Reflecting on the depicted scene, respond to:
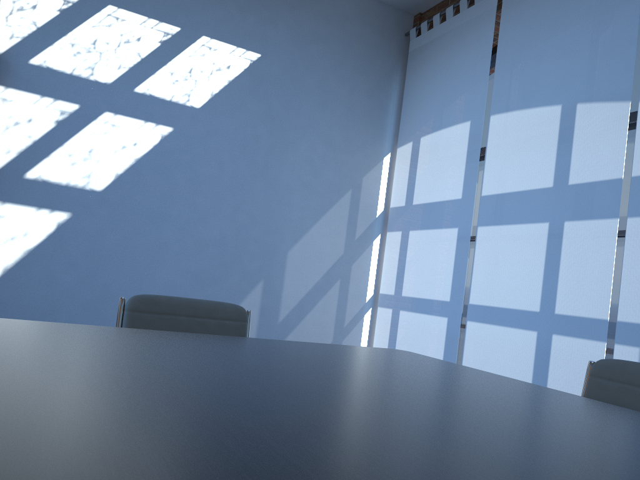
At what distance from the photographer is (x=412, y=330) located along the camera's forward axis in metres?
5.00

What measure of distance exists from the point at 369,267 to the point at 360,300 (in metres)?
0.35

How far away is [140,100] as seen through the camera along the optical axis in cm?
456

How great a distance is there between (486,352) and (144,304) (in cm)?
282

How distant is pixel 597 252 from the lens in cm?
346

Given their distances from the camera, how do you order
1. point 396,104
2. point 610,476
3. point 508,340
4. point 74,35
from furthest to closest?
point 396,104
point 74,35
point 508,340
point 610,476

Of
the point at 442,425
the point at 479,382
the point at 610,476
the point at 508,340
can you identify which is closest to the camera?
the point at 610,476

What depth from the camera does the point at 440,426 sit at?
100cm

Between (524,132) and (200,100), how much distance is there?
268 cm

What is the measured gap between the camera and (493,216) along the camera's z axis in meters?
4.30

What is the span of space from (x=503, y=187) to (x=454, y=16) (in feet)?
6.16

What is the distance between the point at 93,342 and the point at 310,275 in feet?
12.6

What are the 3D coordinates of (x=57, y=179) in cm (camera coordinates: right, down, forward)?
(-203, -64, 428)

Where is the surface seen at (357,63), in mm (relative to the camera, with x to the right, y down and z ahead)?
(370, -1974, 5504)

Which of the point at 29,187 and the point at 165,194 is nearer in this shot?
the point at 29,187

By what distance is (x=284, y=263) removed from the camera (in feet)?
17.0

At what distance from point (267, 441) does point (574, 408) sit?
973 mm

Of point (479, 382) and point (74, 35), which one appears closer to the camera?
point (479, 382)

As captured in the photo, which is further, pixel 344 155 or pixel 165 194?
pixel 344 155

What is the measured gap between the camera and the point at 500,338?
13.3 feet

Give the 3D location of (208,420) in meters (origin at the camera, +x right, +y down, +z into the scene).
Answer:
(-0.17, 0.24, 0.84)

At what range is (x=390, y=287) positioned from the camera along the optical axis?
5.38 m

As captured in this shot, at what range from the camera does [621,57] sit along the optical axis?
11.5 ft
